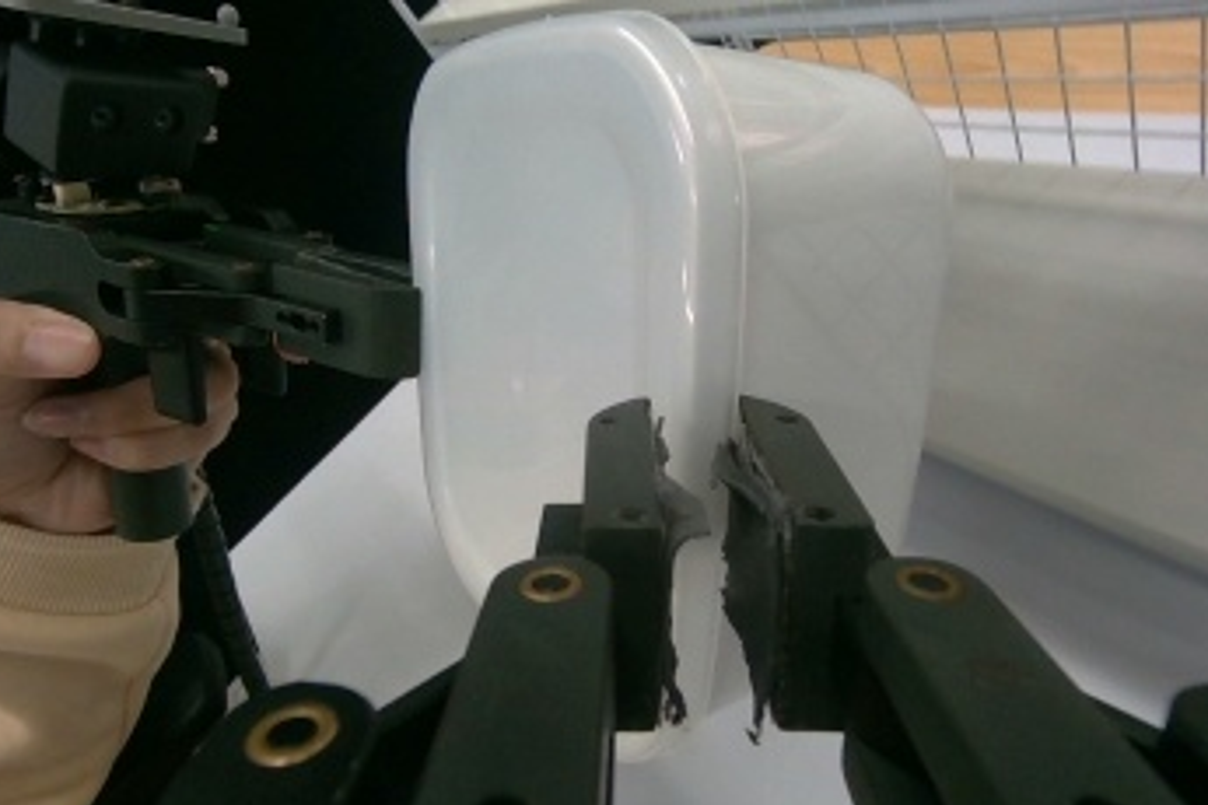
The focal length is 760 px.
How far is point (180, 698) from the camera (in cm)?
43.6
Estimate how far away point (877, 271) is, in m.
0.150
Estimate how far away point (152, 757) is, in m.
0.417
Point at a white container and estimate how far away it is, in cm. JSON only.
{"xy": [677, 197], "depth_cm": 10.3}
